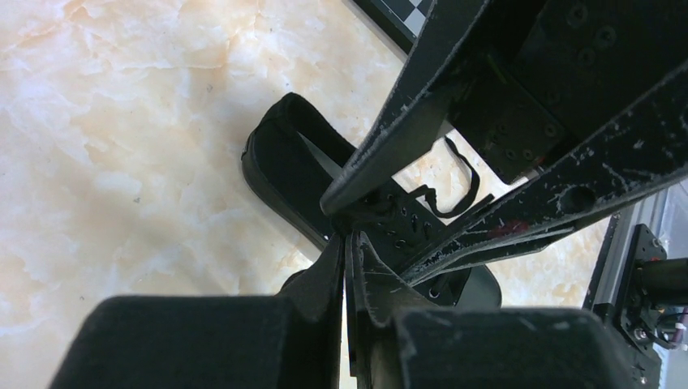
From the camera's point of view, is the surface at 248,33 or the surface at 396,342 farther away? surface at 248,33
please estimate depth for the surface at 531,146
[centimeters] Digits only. 13.8
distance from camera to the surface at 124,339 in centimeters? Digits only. 3.2
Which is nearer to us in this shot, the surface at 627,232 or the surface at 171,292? surface at 171,292
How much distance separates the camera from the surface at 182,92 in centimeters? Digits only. 26.0
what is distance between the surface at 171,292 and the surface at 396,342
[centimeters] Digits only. 22.7
